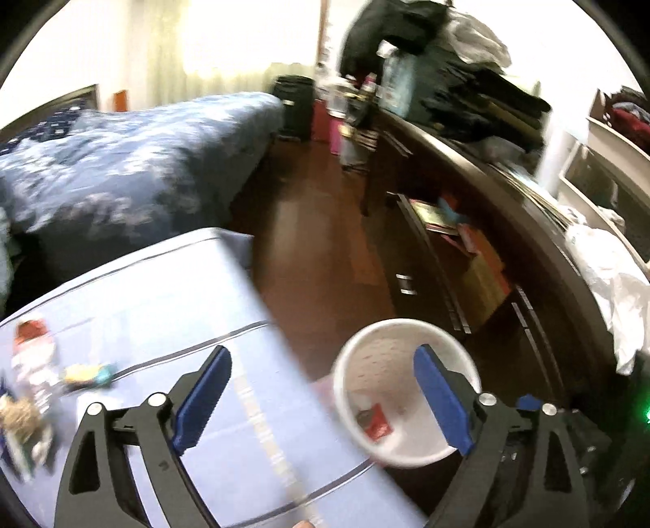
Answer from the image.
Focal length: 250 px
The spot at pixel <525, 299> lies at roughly 29.1 cm from the camera.
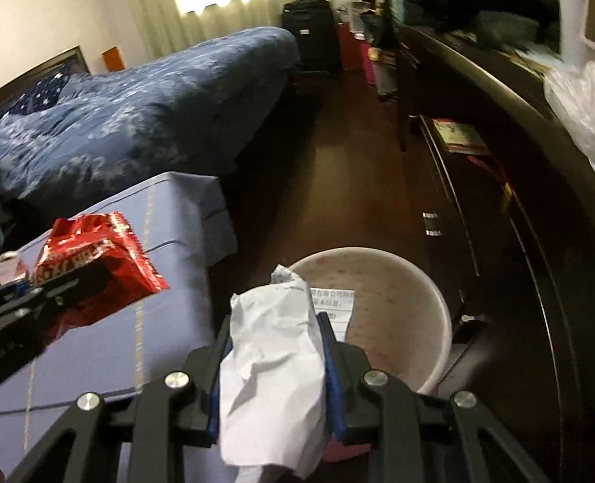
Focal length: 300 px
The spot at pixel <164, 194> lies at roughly 40.5 cm from the camera.
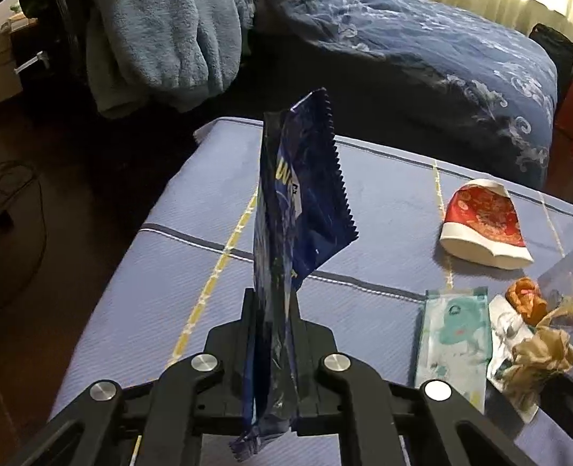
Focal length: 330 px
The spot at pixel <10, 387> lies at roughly 49.7 cm from the camera.
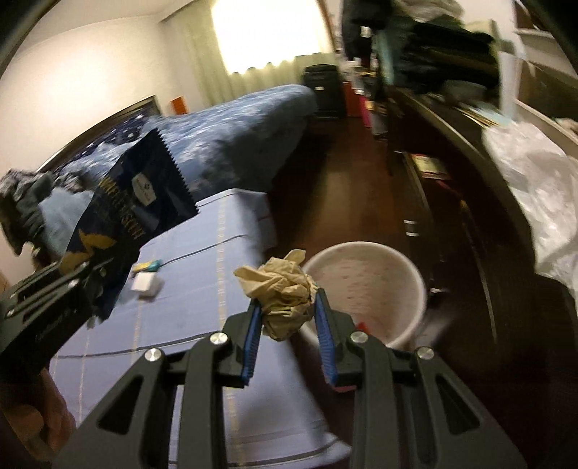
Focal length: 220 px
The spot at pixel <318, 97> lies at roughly 224.9 cm from the camera.
